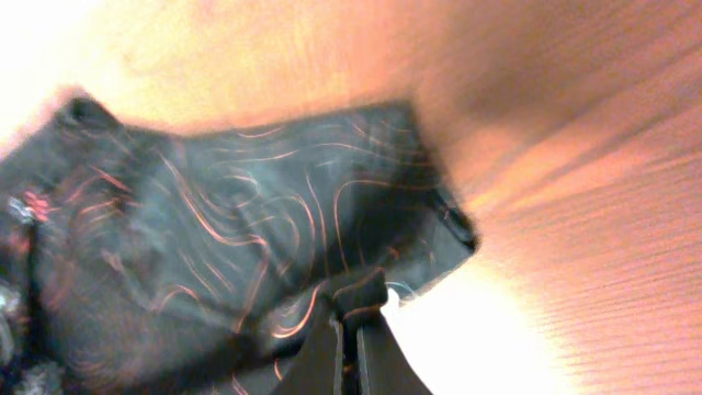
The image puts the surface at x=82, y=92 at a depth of 15.3 inches.
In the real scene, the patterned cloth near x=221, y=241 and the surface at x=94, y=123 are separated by 8.4 inches, point to point.
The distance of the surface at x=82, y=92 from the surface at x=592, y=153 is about 18.9 inches.
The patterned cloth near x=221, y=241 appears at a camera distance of 12.0 inches.
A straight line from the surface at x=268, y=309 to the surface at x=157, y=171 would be 6.8 inches long.
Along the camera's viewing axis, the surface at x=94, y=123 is 14.9 inches out.
